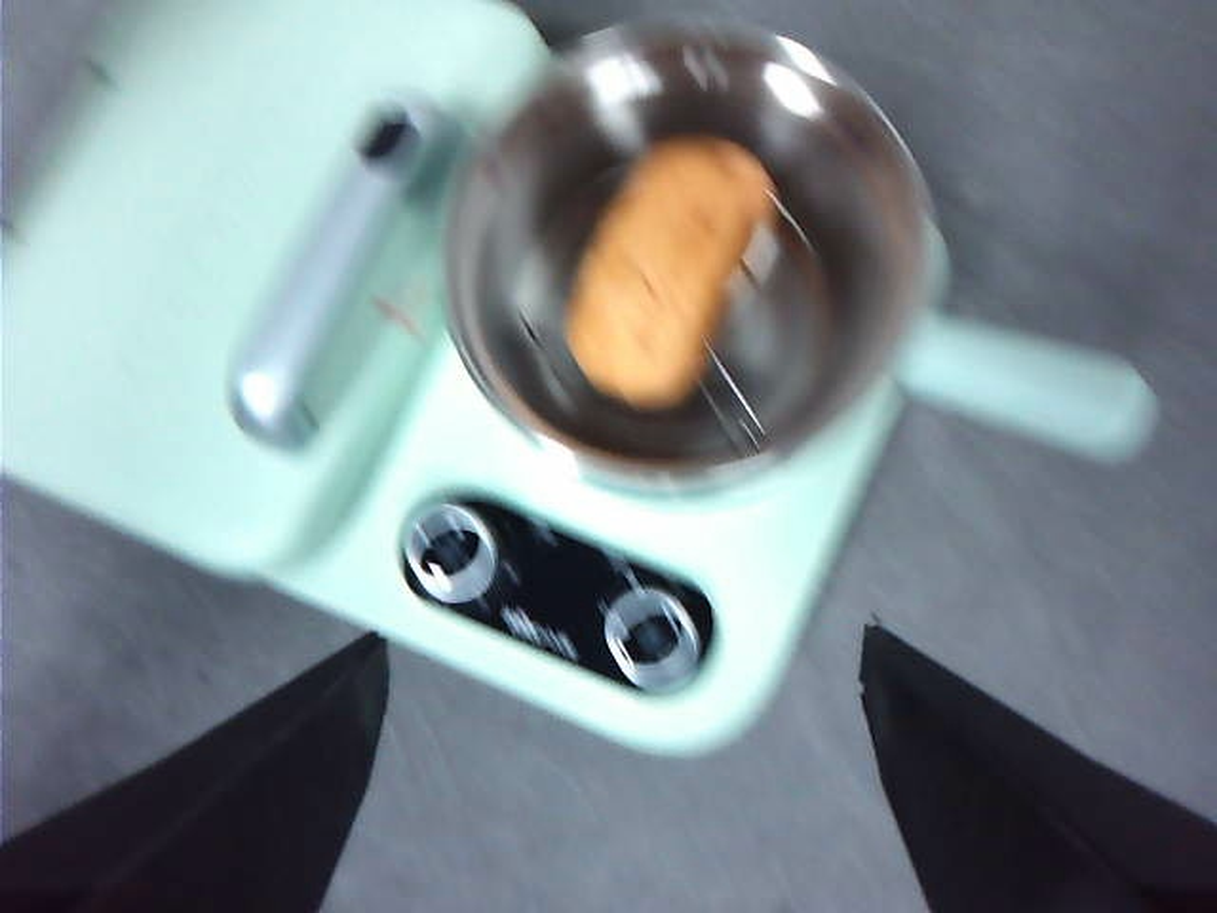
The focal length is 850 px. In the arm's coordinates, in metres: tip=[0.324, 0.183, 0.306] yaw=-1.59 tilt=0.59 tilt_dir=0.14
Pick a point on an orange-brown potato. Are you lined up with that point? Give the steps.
Orange-brown potato: at (674, 233)
Going straight down, the gripper lands at: (677, 646)
Error right in the image: about 0.002 m
Error up in the image: about 0.129 m
Image right, in the arm's axes = (cos(yaw), sin(yaw)) = (cos(-1.59), sin(-1.59)) = (-0.019, -1.000)
Image up, in the arm's axes = (-sin(yaw), cos(yaw)) = (1.000, -0.019)
Move = error right * image right + error up * image up = 0.002 * (-0.019, -1.000) + 0.129 * (1.000, -0.019) = (0.129, -0.004) m
Target = tip + move = (0.324, 0.183) + (0.129, -0.004) = (0.453, 0.179) m
Distance to move = sqrt(0.129^2 + (-0.004)^2) = 0.129 m
Lined up (within 0.02 m)? 0.129 >= 0.02, so no
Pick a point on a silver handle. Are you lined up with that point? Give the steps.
Silver handle: at (286, 347)
Going straight down, the gripper lands at: (677, 646)
Error right in the image: about -0.129 m
Error up in the image: about 0.098 m
Image right, in the arm's axes = (cos(yaw), sin(yaw)) = (cos(-1.59), sin(-1.59)) = (-0.019, -1.000)
Image up, in the arm's axes = (-sin(yaw), cos(yaw)) = (1.000, -0.019)
Move = error right * image right + error up * image up = -0.129 * (-0.019, -1.000) + 0.098 * (1.000, -0.019) = (0.100, 0.127) m
Target = tip + move = (0.324, 0.183) + (0.100, 0.127) = (0.424, 0.310) m
Distance to move = sqrt(0.100^2 + 0.127^2) = 0.162 m
Lined up (within 0.02 m)? 0.162 >= 0.02, so no
